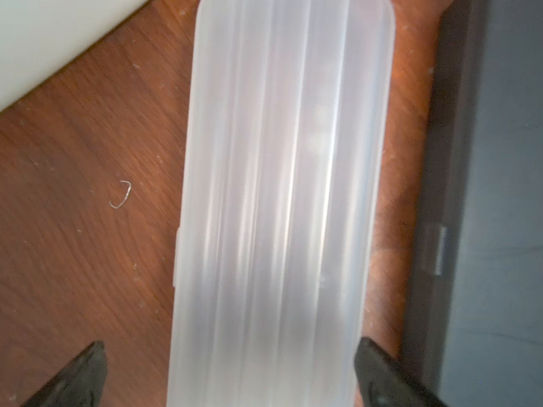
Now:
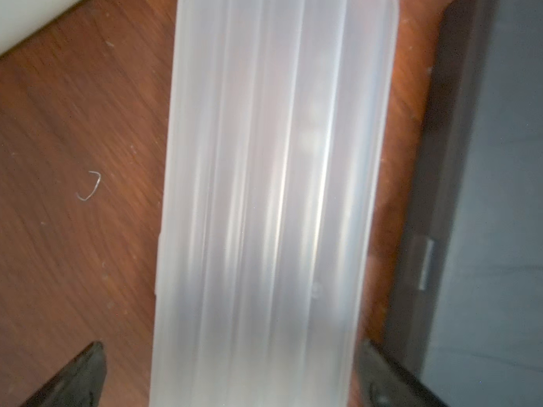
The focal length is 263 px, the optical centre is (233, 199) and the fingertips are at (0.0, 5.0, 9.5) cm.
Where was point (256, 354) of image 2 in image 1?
[267, 347]
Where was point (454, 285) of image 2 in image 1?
[469, 268]
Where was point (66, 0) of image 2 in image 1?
[100, 32]
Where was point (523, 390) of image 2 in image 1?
out of view
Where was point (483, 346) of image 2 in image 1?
[502, 326]
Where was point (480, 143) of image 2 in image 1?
[483, 134]
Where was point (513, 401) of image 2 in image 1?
[537, 379]
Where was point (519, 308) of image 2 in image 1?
[534, 288]
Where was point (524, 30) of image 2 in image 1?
[517, 28]
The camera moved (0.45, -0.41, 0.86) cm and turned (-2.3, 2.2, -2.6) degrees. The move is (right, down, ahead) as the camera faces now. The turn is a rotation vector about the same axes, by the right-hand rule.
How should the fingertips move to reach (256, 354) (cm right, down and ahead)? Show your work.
In image 1: (267, 347)
Lens distortion: small
With the camera's turn undone = (267, 347) rotated by (2.3, -2.2, 2.6) degrees = (250, 334)
Parallax in y = 334 - 354 = -20 px
Pixels from centre = 334 - 199 = 135 px
Depth = (focal length × move down - pixels from centre × move ahead) / parallax = (263 × (-0.41) - 135 × 0.86) / (-20) = (-107.83 - 116.1) / (-20) = -223.93 / (-20) = 11.2 cm
Right of the camera ≈ 1.0 cm
Down from the camera ≈ 6.2 cm
From the fingertips = (right, down, depth) - fingertips = (1.0, 6.2, 11.2) - (0.0, 5.0, 9.5) = (1.0, 1.2, 1.7) cm
Between the fingers? maybe
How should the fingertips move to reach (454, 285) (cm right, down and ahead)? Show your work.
In image 1: (469, 268)
Lens distortion: small
With the camera's turn undone = (469, 268) rotated by (2.3, -2.2, 2.6) degrees = (446, 265)
Parallax in y = 265 - 285 = -20 px
Pixels from centre = 265 - 199 = 66 px
Depth = (focal length × move down - pixels from centre × move ahead) / parallax = (263 × (-0.41) - 66 × 0.86) / (-20) = (-107.83 - 56.76) / (-20) = -164.59 / (-20) = 8.2 cm
Right of the camera ≈ 7.0 cm
Down from the camera ≈ 2.5 cm
From the fingertips = (right, down, depth) - fingertips = (7.0, 2.5, 8.2) - (0.0, 5.0, 9.5) = (7.0, -2.5, -1.3) cm
Between the fingers? no
